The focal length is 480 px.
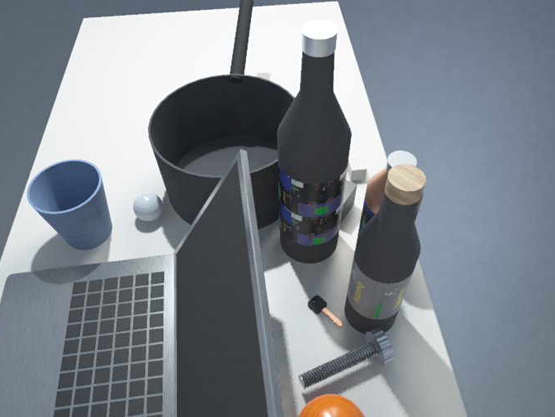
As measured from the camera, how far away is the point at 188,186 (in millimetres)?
580

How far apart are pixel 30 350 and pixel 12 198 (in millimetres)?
1512

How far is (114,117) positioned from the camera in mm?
803

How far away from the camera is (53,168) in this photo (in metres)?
0.604

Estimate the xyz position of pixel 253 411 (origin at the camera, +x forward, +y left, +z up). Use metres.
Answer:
(0.350, 0.017, -0.147)

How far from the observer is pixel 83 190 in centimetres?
64.0

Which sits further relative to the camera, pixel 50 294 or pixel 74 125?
pixel 74 125

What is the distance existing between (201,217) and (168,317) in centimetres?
12.3

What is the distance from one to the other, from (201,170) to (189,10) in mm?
2282

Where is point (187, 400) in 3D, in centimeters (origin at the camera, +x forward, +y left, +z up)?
(46.2, 8.6, -18.5)

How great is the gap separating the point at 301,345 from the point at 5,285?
370 mm

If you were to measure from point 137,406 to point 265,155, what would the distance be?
39.4 centimetres

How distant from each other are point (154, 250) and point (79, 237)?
0.093 m

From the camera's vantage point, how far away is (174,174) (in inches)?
22.75

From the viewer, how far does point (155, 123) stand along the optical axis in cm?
63.5

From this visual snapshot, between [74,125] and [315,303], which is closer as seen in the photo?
[315,303]

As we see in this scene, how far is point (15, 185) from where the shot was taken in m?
1.875

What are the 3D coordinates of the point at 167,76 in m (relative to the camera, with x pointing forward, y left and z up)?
(0.873, 0.201, 0.240)

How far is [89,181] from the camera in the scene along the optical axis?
24.68 inches

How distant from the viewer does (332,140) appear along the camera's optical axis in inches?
18.27
